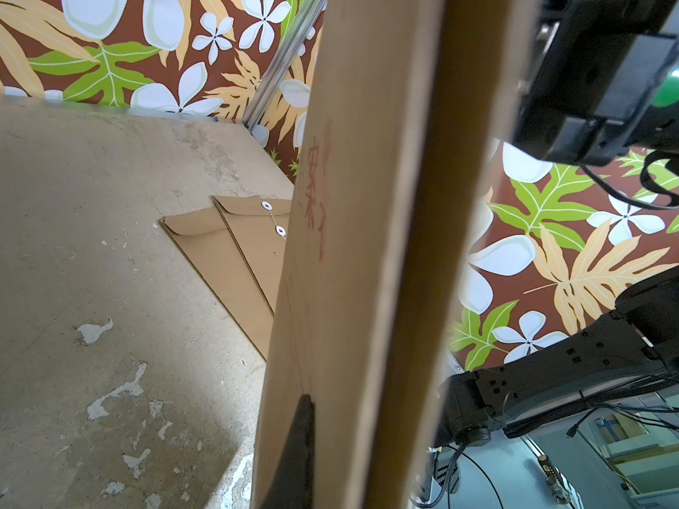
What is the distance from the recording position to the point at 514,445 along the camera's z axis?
0.740 meters

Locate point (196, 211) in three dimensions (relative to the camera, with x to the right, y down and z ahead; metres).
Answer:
(-0.240, -0.068, 0.462)

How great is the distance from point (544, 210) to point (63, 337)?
31.04 inches

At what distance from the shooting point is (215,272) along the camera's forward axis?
42.1 cm

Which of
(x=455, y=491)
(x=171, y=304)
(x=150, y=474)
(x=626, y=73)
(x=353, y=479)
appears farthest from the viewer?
(x=455, y=491)

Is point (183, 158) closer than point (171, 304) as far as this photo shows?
No

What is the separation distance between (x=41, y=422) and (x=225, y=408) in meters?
0.160

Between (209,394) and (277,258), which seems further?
(277,258)

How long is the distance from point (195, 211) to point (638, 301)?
0.618 m

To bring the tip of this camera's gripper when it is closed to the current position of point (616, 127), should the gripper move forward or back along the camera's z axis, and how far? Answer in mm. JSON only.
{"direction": "forward", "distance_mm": 30}

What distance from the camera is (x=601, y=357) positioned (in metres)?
0.373

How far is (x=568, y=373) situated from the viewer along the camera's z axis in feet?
1.273

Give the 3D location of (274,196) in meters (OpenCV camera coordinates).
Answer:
(-0.155, -0.128, 0.659)

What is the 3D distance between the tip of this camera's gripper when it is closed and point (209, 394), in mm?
288

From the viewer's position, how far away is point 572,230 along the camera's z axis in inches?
23.91

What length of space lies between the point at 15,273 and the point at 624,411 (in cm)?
103.2

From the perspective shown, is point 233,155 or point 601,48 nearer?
point 601,48

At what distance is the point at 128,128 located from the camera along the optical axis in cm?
46.8

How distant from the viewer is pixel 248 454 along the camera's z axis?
0.316m

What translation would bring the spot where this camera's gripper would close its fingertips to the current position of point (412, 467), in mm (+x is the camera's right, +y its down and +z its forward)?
(20, -12, -41)

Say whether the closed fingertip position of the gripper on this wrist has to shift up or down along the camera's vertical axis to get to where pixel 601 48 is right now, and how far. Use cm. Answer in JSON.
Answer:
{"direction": "up", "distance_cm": 13.0}

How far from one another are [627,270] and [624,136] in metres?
0.640

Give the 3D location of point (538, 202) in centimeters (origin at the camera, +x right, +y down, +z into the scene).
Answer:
(40.5, -10.0, 61.5)

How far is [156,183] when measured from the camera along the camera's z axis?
0.442 meters

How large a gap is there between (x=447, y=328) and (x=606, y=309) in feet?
2.567

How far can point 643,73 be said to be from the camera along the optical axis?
11.7 cm

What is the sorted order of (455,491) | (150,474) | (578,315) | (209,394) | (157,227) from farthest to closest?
1. (578,315)
2. (455,491)
3. (157,227)
4. (209,394)
5. (150,474)
